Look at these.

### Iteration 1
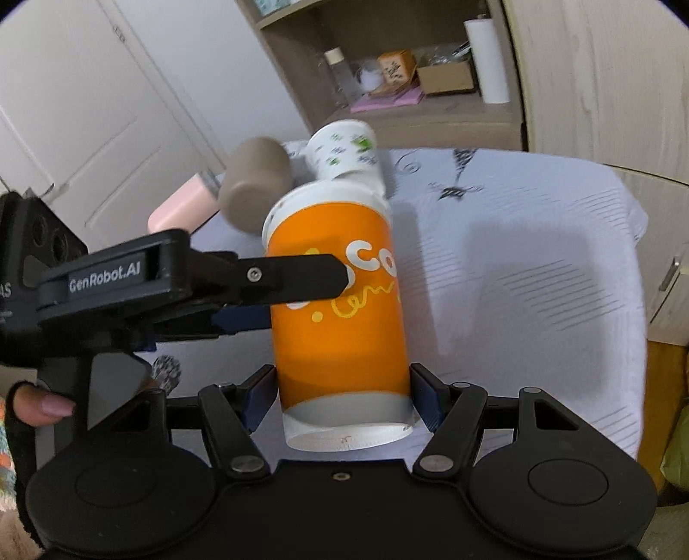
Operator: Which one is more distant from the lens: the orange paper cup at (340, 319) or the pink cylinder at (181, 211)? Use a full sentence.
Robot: Of the two, the orange paper cup at (340, 319) and the pink cylinder at (181, 211), the farther is the pink cylinder.

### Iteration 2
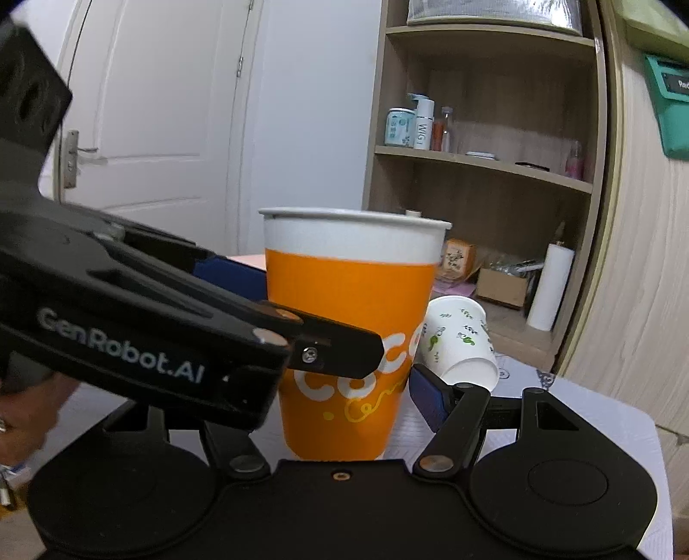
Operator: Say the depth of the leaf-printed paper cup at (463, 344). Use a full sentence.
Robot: The leaf-printed paper cup at (463, 344) appears at a camera distance of 23.2 cm.
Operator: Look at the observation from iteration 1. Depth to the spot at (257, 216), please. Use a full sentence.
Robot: The z-distance from the camera to the spot at (257, 216) is 29.2 cm.
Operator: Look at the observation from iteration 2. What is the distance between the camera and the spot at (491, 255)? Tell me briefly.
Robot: The depth of the spot at (491, 255) is 82.3 cm.
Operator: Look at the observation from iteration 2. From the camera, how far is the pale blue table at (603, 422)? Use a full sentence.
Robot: The pale blue table at (603, 422) sits 21.2 cm from the camera.
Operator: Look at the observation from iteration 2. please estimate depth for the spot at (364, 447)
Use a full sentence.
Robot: The z-distance from the camera to the spot at (364, 447) is 12.5 cm.
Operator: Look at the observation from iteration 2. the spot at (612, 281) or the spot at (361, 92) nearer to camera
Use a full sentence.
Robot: Between the spot at (612, 281) and the spot at (361, 92), the one that comes first in depth is the spot at (612, 281).
